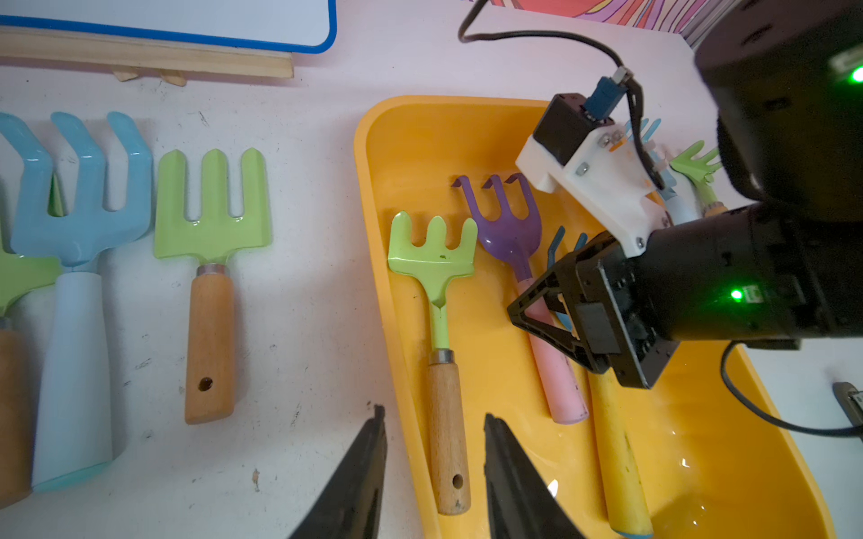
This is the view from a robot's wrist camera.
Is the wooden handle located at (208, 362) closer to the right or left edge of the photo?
Left.
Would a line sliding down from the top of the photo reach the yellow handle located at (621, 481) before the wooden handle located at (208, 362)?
No.
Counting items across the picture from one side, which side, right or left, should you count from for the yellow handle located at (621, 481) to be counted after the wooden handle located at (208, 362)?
Left.
